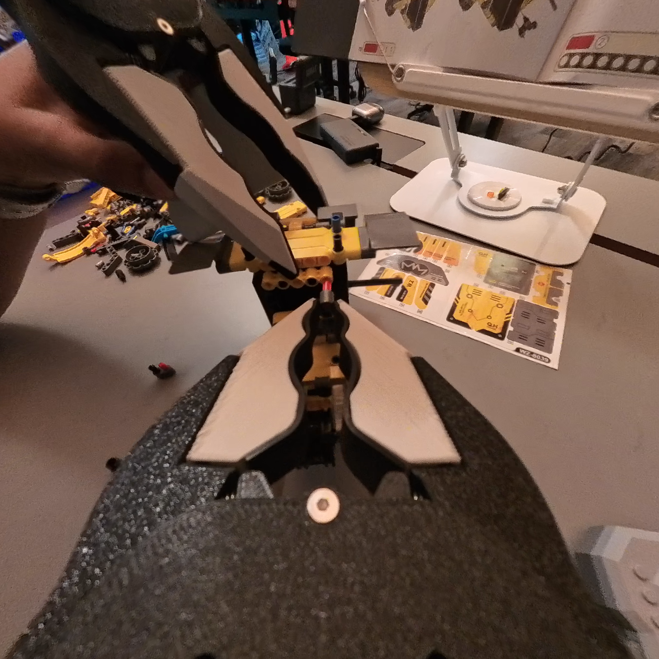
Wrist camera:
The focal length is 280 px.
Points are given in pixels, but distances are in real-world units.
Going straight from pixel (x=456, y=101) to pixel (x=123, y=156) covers 26.6 centimetres.
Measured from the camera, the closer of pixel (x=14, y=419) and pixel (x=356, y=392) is pixel (x=356, y=392).
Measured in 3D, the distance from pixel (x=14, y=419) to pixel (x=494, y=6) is 50.0 centimetres.
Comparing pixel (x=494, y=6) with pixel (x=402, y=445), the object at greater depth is pixel (x=494, y=6).
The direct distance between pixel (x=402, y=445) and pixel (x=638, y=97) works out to 26.5 centimetres.
